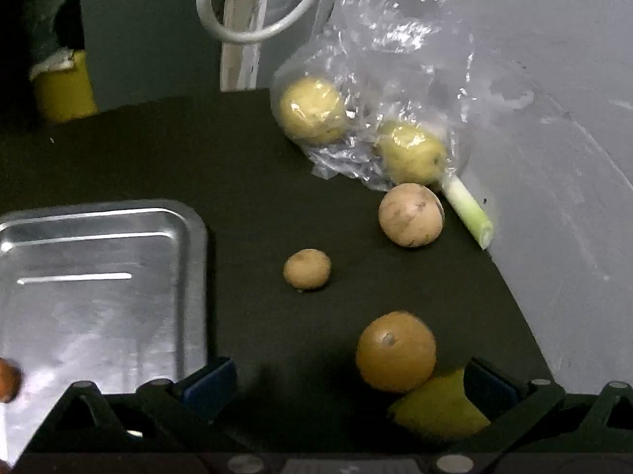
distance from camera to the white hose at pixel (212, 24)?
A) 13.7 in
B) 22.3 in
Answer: A
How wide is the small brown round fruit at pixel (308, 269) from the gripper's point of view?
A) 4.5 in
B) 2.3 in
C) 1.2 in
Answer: C
